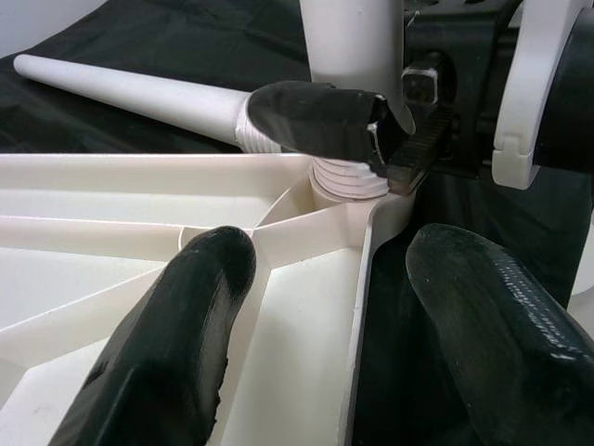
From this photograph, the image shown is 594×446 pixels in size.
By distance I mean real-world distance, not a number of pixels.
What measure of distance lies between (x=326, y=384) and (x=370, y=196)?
83 mm

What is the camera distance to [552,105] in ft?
0.33

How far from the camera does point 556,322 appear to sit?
0.06 meters

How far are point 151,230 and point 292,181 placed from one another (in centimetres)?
8.0

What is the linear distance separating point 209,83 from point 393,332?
0.935 feet

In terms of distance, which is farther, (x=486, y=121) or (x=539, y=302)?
(x=486, y=121)

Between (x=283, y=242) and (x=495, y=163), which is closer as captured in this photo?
(x=495, y=163)

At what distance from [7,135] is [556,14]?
0.42 meters

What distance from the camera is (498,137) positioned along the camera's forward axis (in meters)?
0.11

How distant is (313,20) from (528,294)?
11.2 centimetres

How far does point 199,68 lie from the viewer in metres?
0.37

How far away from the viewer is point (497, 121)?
10.7 centimetres

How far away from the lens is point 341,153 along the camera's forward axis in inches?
5.11

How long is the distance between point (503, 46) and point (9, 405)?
9.69 inches

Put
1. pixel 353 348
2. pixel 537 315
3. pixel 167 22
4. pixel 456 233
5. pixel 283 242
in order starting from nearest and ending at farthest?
pixel 537 315, pixel 456 233, pixel 353 348, pixel 283 242, pixel 167 22

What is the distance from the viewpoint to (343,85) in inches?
5.49

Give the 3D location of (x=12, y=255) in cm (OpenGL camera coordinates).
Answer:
(-18.3, -2.1, -23.7)

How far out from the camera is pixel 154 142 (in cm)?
30.1

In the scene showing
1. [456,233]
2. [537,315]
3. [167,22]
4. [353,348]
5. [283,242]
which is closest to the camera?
[537,315]

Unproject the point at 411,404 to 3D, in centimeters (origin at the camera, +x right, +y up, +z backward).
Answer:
(4.6, -7.7, -15.6)

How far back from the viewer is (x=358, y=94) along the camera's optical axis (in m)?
0.12

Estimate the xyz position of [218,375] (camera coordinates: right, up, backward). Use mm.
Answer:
(-15, -29, -71)

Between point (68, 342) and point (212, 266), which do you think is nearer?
point (212, 266)
